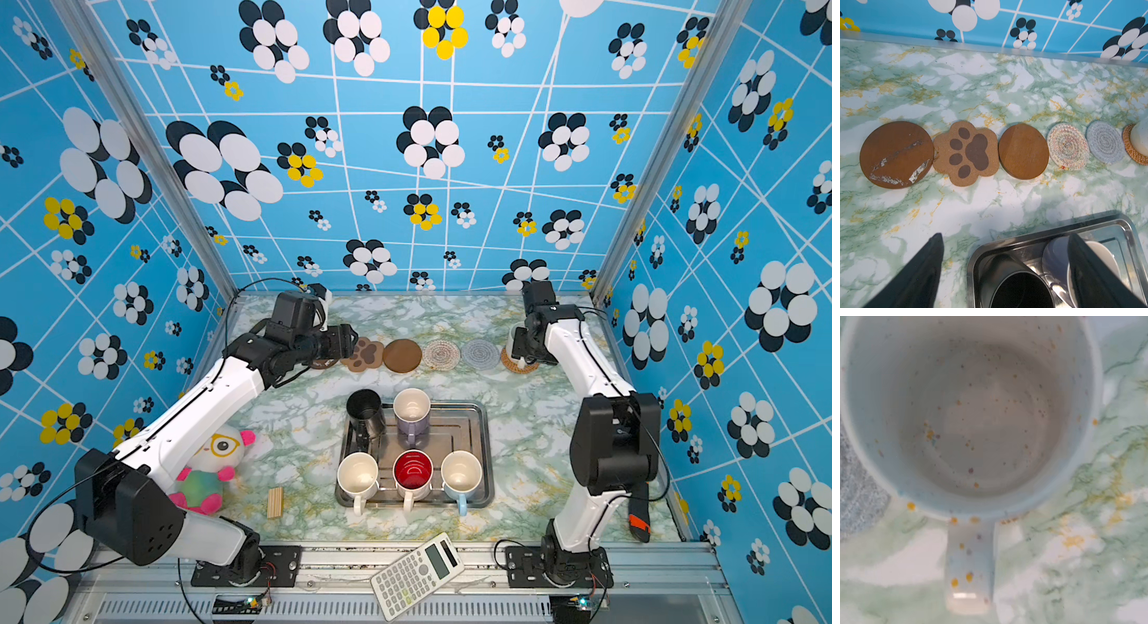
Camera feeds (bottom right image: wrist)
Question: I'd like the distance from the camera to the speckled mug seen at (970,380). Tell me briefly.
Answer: From the viewpoint of this photo, the speckled mug seen at (970,380) is 21 cm away.

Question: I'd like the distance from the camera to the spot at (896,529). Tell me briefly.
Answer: From the viewpoint of this photo, the spot at (896,529) is 22 cm away.

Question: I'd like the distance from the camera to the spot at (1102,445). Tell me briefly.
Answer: From the viewpoint of this photo, the spot at (1102,445) is 22 cm away.

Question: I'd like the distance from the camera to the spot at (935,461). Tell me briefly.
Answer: From the viewpoint of this photo, the spot at (935,461) is 21 cm away.

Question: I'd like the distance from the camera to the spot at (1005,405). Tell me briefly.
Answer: From the viewpoint of this photo, the spot at (1005,405) is 21 cm away.

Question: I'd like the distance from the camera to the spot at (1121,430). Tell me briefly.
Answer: From the viewpoint of this photo, the spot at (1121,430) is 22 cm away.

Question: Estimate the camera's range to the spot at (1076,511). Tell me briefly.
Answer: The spot at (1076,511) appears at a camera distance of 22 cm.

